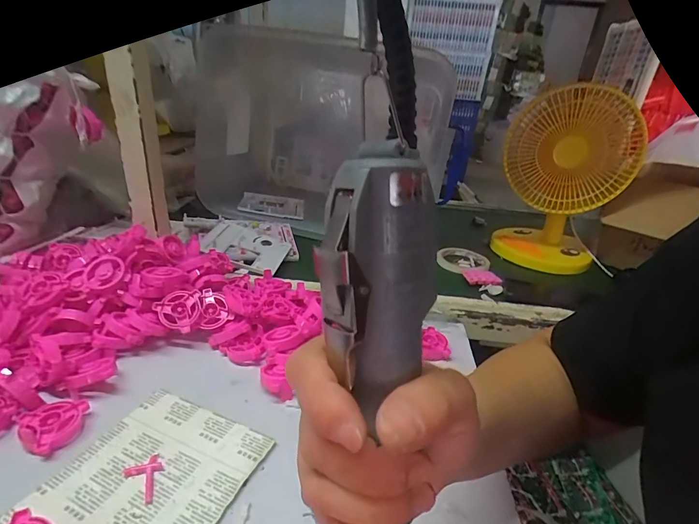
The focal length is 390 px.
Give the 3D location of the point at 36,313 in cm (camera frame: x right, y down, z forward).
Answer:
(-36.5, 6.0, 45.5)

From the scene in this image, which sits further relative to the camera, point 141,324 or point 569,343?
point 141,324

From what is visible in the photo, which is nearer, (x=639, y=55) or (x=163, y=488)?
(x=163, y=488)

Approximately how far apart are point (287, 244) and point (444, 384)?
0.594 metres

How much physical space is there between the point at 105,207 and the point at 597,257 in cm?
96.9

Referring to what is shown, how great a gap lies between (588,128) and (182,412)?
2.419 feet

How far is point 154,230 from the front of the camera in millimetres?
582

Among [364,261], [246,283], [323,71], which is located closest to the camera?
[364,261]

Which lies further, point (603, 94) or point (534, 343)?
point (603, 94)

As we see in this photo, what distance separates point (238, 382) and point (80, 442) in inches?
5.97

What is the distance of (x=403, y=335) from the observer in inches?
6.10

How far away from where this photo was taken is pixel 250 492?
0.327 metres

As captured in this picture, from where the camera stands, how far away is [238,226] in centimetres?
73.5

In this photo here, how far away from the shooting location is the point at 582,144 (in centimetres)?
67.0

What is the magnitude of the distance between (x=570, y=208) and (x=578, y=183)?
0.148 ft

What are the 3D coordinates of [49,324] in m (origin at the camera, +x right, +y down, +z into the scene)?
(-0.351, 0.073, 0.456)

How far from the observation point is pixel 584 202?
0.691m

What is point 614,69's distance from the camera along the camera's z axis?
1778 mm

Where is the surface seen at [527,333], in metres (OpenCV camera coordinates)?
(0.263, 0.105, 0.576)

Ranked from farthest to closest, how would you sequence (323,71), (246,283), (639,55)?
1. (639,55)
2. (323,71)
3. (246,283)

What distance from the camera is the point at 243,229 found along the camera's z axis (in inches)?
28.75

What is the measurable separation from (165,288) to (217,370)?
12.3cm

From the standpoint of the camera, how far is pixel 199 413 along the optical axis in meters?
0.394
